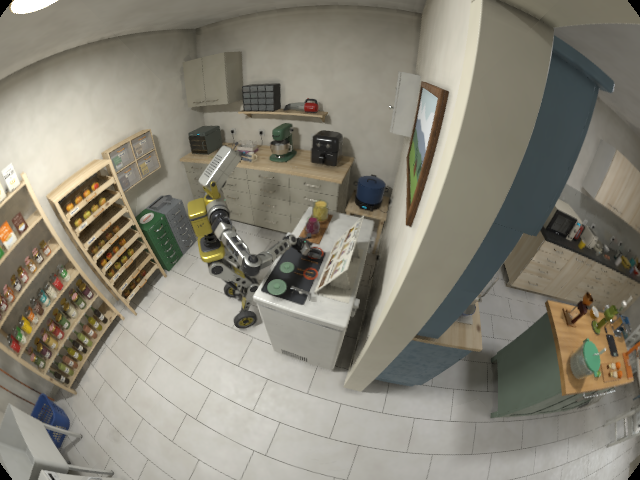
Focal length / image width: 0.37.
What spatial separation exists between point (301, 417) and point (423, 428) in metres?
0.95

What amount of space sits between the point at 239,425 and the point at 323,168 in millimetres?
2357

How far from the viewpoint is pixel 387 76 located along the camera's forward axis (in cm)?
178.8

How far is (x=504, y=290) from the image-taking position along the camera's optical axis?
88.23 inches

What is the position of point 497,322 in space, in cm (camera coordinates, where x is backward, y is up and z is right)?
(-193.1, -89.5, 192.5)

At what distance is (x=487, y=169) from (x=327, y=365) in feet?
5.39

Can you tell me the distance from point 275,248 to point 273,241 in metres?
1.64

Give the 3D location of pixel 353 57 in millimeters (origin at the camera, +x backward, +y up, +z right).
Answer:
(-1754, 1739, 319)

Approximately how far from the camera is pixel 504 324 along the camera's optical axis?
1.90m

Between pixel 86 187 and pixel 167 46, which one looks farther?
pixel 167 46

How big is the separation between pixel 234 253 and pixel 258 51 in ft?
7.46

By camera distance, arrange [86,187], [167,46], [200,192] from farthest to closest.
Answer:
[200,192]
[167,46]
[86,187]

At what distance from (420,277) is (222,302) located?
199.5cm

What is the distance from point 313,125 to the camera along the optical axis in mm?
2365

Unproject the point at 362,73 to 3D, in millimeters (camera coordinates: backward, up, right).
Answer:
(-1841, 1600, 408)

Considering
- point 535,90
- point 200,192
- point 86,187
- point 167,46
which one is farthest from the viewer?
point 200,192

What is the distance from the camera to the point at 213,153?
2.54 m

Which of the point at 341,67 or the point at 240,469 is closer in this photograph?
the point at 240,469

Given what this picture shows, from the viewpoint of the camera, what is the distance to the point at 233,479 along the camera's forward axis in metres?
0.95

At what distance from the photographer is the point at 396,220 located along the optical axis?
1.37 m

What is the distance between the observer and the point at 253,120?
251.4cm

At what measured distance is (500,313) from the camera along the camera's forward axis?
2.01 meters

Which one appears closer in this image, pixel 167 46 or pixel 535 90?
pixel 535 90
